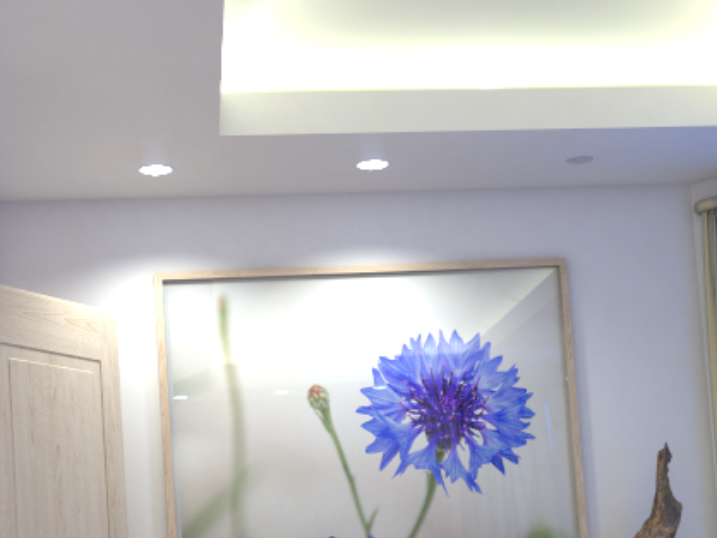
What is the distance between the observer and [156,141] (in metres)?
5.45

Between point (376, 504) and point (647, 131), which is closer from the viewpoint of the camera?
point (647, 131)

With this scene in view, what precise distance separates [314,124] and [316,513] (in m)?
1.57

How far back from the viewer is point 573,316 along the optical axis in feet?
20.6

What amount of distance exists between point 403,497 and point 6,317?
1735 millimetres

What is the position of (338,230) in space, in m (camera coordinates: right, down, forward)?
(-0.08, -0.15, 6.26)

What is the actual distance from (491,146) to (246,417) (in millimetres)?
1443

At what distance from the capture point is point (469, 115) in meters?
5.54

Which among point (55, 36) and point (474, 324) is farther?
point (474, 324)

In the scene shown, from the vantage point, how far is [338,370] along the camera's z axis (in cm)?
613

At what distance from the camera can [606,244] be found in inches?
251

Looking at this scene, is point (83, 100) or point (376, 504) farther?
point (376, 504)

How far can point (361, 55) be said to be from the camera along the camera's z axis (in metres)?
5.55

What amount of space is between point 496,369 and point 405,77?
1289 mm

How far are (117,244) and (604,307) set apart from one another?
2000 millimetres

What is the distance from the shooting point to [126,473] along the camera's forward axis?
5972 mm

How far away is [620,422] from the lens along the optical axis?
622 centimetres

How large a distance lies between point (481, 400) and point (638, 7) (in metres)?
1.68

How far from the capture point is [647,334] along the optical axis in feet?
20.7

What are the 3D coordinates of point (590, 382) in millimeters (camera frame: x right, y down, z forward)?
(962, 469, 6237)

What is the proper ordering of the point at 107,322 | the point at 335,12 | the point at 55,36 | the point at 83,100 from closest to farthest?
the point at 55,36 < the point at 83,100 < the point at 335,12 < the point at 107,322

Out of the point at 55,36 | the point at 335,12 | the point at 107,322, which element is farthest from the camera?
the point at 107,322

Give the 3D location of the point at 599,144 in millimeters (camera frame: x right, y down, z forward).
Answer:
(914, -469, 5797)
